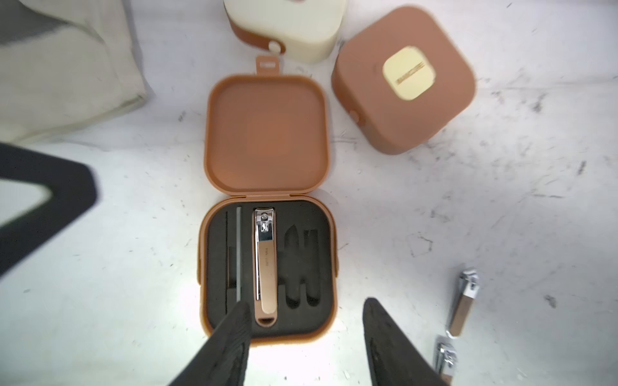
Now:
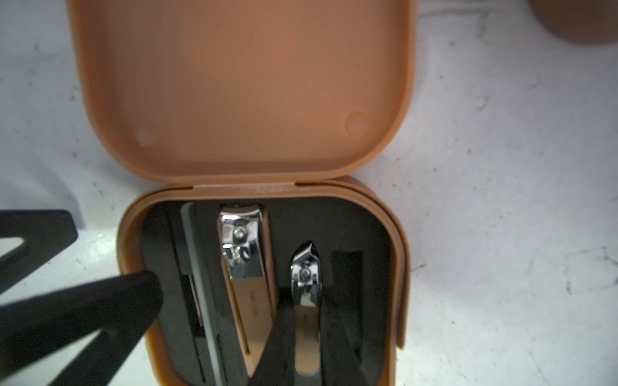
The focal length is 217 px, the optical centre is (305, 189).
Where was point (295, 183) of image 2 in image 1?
[289, 195]
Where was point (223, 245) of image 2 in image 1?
[254, 224]
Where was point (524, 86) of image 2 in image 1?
[372, 166]
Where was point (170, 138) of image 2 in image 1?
[234, 177]
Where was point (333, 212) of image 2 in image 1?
[304, 209]
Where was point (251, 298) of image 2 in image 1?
[264, 253]
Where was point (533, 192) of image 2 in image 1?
[385, 207]
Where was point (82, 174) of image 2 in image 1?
[174, 196]
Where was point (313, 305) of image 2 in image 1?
[295, 256]
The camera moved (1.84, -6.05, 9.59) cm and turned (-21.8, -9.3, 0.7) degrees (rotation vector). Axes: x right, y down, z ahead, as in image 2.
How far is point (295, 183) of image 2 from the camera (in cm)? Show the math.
Same point in image 1: (289, 195)
Lens distortion: small
Corrected for the turn = (289, 195) rotated by (21.8, 9.3, -0.7) degrees = (324, 109)
Parallax in y = 109 - 183 = -74 px
Pixels from centre = 109 - 189 = -80 px
Depth = (focal length × move down - pixels from centre × move ahead) / parallax = (217 × (-6.05) - (-80) × 9.59) / (-74) = (-1312.85 - (-767.2)) / (-74) = -545.65 / (-74) = 7.4 cm
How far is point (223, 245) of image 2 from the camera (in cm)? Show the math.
Same point in image 1: (254, 224)
Lens distortion: small
Corrected for the turn = (254, 224) rotated by (21.8, 9.3, -0.7) degrees = (290, 141)
Parallax in y = 141 - 245 = -104 px
Pixels from centre = 141 - 189 = -48 px
Depth = (focal length × move down - pixels from centre × move ahead) / parallax = (217 × (-6.05) - (-48) × 9.59) / (-104) = (-1312.85 - (-460.32)) / (-104) = -852.53 / (-104) = 8.2 cm
